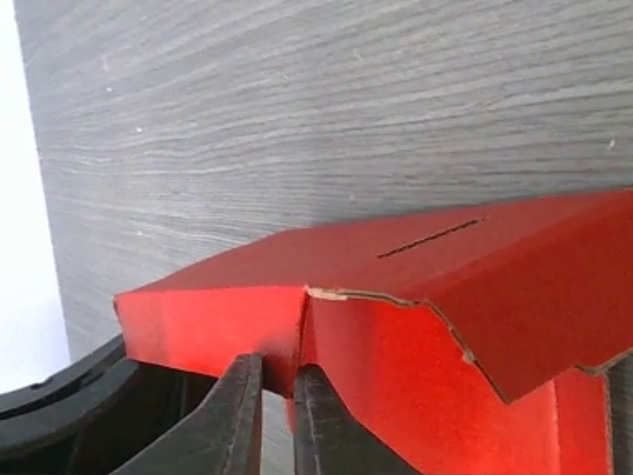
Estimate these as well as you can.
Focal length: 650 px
lateral offset of the paper box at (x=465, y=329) from the gripper fingers?
(A) 1.4 inches to the left
(B) 1.4 inches to the right

B

How far away does the paper box sit from the point where this was shot?
(A) 4.7 inches
(B) 2.2 inches
(C) 9.9 inches

A

